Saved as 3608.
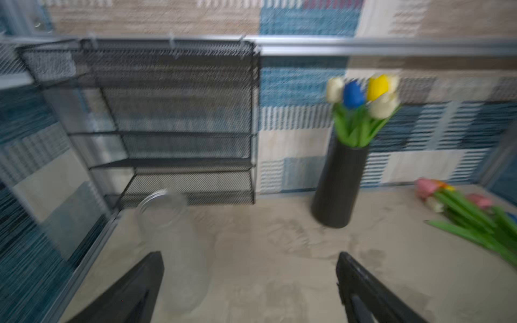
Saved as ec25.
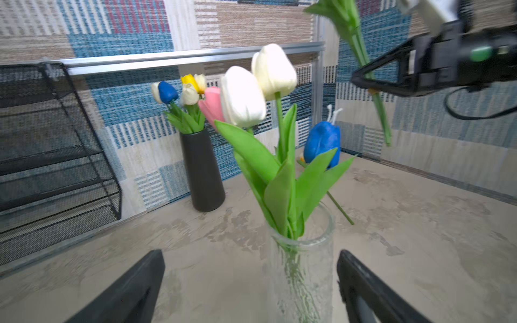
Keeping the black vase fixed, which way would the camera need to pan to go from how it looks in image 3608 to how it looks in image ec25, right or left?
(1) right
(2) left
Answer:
1
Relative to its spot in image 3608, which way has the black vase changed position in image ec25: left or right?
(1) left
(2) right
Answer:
1
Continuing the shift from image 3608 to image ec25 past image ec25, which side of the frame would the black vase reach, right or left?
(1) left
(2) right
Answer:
1
